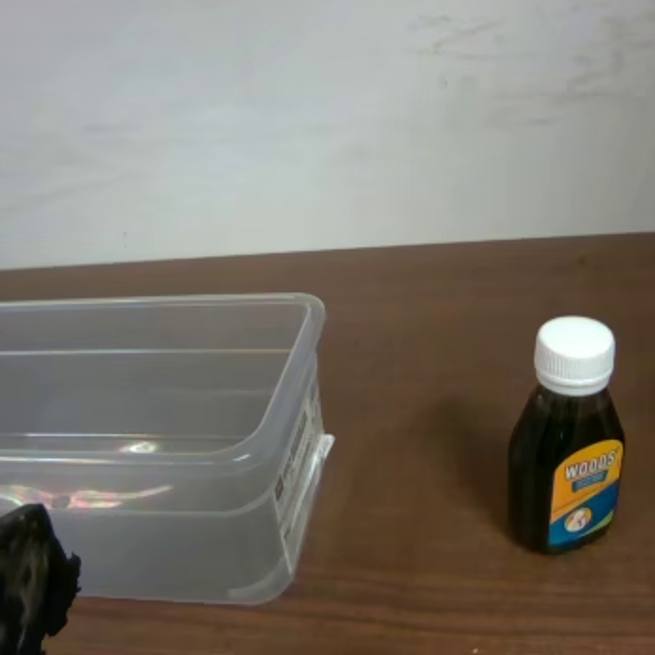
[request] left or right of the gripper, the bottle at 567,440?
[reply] right
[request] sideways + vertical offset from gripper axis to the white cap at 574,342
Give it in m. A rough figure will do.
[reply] right: 0.09 m and down: 0.04 m
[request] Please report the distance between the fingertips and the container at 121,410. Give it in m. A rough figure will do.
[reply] 0.33 m
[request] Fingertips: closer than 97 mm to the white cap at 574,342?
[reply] nope
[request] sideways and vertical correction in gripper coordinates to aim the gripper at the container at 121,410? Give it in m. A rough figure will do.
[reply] left: 0.15 m and down: 0.15 m
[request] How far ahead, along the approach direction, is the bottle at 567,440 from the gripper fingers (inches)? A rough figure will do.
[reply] 5 in
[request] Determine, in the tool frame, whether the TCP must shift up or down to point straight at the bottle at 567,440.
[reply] down
